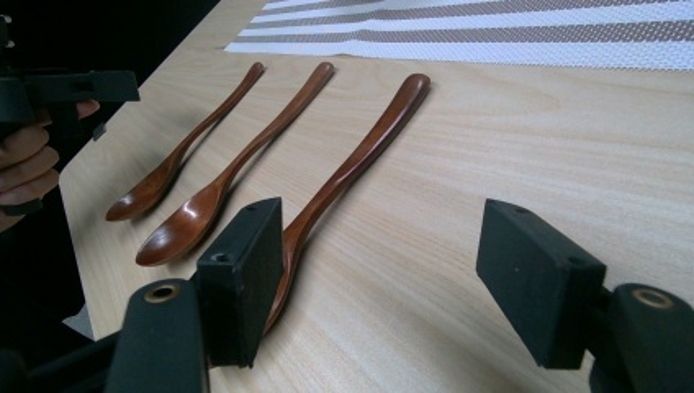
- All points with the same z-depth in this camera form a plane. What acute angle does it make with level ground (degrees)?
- 47°
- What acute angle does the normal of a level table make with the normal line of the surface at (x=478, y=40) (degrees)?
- 1°
